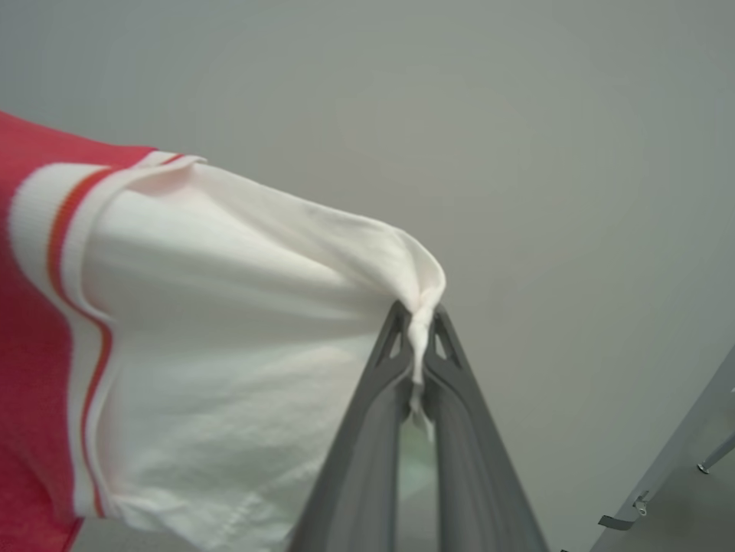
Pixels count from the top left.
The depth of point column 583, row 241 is 372mm.
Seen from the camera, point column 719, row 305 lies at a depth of 356mm.
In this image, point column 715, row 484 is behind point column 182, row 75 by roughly 704mm.
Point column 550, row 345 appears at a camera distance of 424mm.
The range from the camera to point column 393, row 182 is 404mm.
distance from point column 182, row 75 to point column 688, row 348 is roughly 639mm
